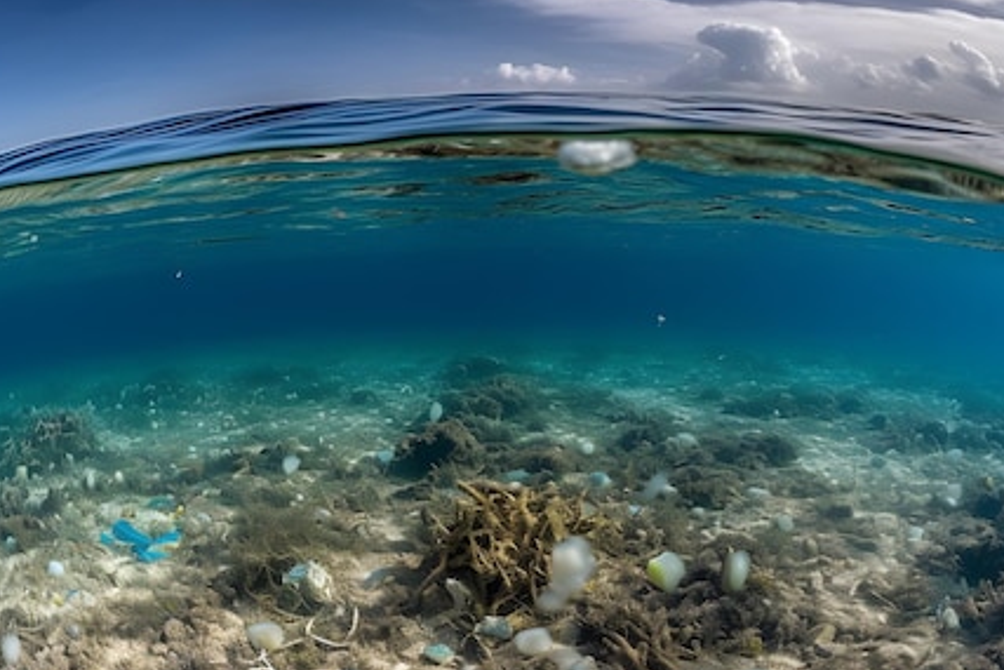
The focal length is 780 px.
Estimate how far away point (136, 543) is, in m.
3.523
